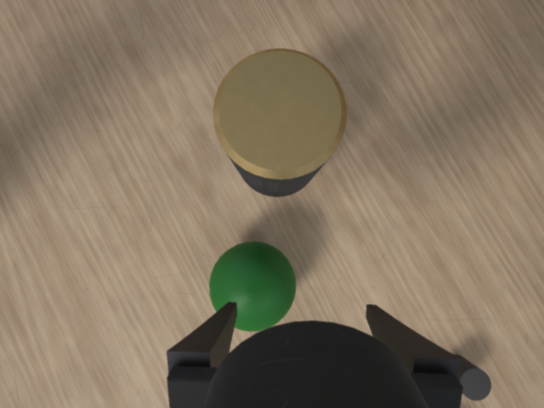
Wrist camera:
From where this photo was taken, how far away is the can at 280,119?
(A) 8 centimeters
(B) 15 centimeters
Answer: (B)
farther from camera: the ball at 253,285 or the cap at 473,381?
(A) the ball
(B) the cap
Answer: (B)
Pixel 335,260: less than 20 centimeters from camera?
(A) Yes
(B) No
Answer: (B)
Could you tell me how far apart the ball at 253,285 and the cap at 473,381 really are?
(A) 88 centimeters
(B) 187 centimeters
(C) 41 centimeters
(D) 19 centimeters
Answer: (D)
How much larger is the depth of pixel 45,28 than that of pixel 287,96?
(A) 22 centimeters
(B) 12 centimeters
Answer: (B)
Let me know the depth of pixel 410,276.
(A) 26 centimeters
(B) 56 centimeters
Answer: (A)
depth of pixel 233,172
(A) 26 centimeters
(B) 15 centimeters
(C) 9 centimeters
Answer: (A)
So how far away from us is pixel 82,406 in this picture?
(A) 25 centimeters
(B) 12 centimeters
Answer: (A)
